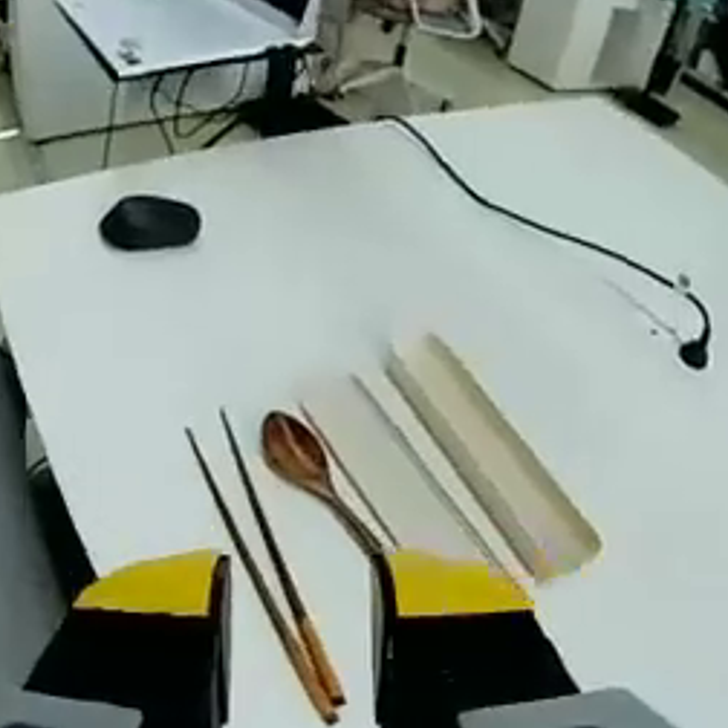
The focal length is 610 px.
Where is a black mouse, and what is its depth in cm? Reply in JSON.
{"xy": [151, 221], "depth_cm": 58.8}
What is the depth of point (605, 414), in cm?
49.7
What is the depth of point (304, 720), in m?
0.29
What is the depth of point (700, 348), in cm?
55.5
